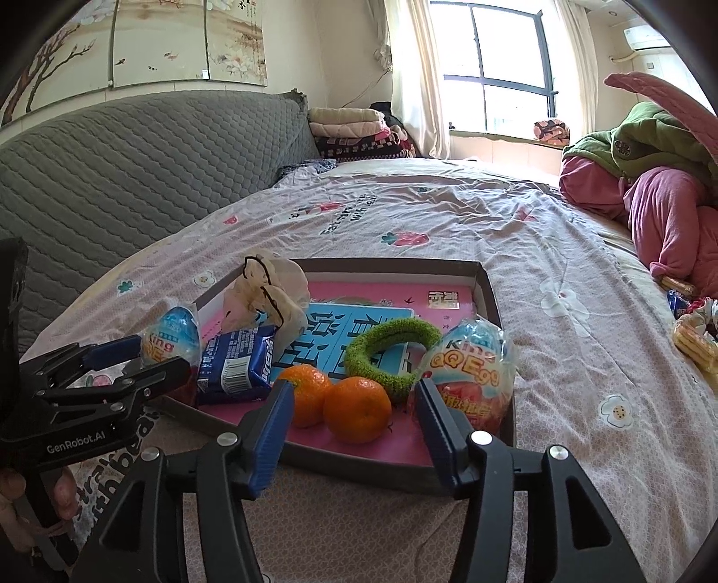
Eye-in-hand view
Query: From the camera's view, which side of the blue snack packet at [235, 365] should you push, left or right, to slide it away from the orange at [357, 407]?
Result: right
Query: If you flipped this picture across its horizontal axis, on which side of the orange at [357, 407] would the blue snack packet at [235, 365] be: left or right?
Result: left
